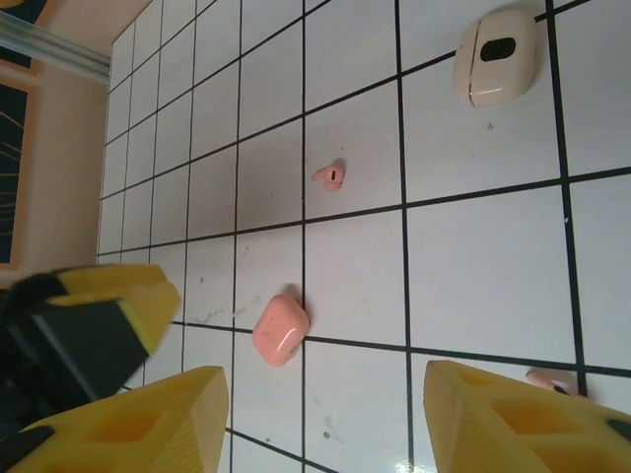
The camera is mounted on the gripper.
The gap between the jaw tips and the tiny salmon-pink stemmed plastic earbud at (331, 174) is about 23.6 cm.
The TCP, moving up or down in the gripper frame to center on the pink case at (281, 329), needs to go 13.8 cm down.
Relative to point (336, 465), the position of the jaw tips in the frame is higher.
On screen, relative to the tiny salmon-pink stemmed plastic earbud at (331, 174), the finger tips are lower.
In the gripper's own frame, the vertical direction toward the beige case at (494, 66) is up.
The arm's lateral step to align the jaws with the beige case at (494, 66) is 10.0 cm to the right.
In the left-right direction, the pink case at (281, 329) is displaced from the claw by 3.1 cm to the left.
